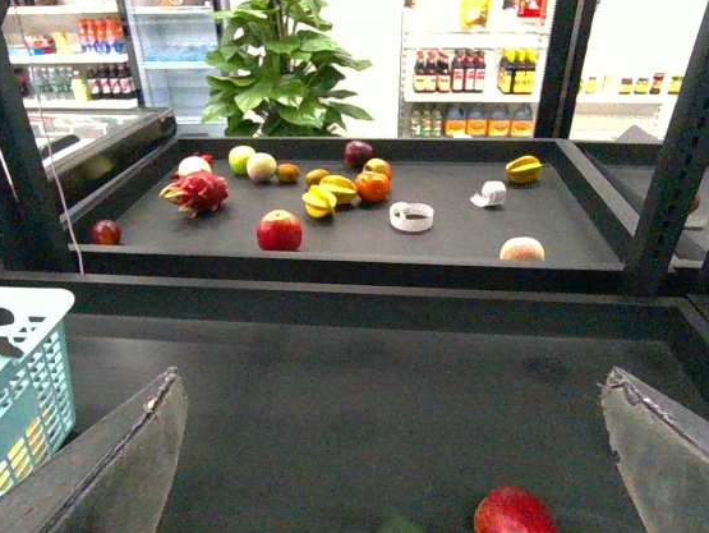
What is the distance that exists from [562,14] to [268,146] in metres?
0.96

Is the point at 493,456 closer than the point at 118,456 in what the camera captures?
No

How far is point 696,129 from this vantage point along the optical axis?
0.69 m

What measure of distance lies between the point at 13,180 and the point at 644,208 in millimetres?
1041

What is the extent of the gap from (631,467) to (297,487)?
56.8cm

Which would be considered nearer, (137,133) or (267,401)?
(267,401)

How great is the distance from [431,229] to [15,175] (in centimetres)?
80.5

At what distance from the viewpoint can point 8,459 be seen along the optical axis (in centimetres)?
50.6

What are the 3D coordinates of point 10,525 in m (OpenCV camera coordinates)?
(-0.042, 0.032, 0.061)

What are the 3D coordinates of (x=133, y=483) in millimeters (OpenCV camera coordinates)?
(-36, 35, 80)

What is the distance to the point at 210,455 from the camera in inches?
25.03

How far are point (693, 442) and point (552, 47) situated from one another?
1747mm

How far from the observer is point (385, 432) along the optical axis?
66.3cm

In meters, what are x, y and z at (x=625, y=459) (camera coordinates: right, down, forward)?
(0.048, 0.034, 0.091)

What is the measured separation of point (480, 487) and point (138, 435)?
585mm

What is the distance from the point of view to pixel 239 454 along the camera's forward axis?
63.7 cm

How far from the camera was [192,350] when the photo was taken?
798 mm

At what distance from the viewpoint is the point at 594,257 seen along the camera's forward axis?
102.4 centimetres

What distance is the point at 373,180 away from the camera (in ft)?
4.05

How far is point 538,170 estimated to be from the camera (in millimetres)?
1319

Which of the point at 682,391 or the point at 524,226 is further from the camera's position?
the point at 524,226

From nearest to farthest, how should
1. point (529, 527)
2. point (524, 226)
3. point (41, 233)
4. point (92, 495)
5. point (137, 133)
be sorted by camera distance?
1. point (92, 495)
2. point (529, 527)
3. point (41, 233)
4. point (524, 226)
5. point (137, 133)

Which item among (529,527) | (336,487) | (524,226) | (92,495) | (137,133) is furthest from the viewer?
(137,133)
